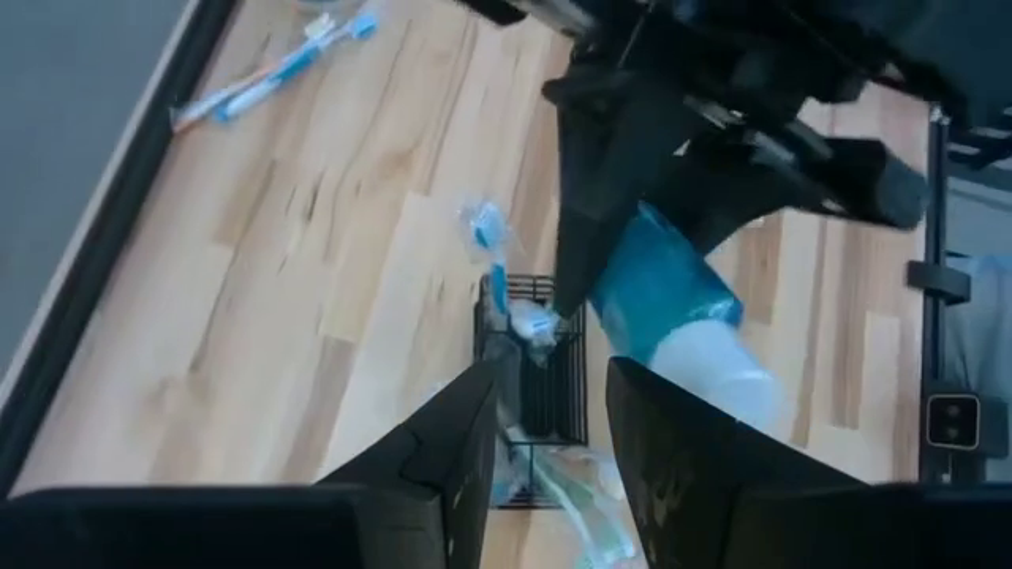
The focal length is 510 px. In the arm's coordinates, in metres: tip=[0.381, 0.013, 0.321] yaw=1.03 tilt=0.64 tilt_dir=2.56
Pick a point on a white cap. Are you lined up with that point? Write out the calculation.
White cap: at (704, 361)
Spot straight below the gripper: (515, 423)
Offset right in the picture ≈ 0.036 m
Offset up in the picture ≈ 0.006 m
Picture right, in the arm's axes = (cos(yaw), sin(yaw)) = (cos(1.03), sin(1.03)) = (0.515, 0.857)
Picture up, in the arm's axes = (-sin(yaw), cos(yaw)) = (-0.857, 0.515)
Move = offset right · picture right + offset up · picture up = 0.036 · (0.515, 0.857) + 0.006 · (-0.857, 0.515) = (0.013, 0.034) m
Goal = tip + move = (0.381, 0.013) + (0.013, 0.034) = (0.394, 0.047) m
Distance to move = √(0.013² + 0.034²) = 0.036 m
Lined up (within 0.02 m)? 0.036 ≥ 0.02, so no
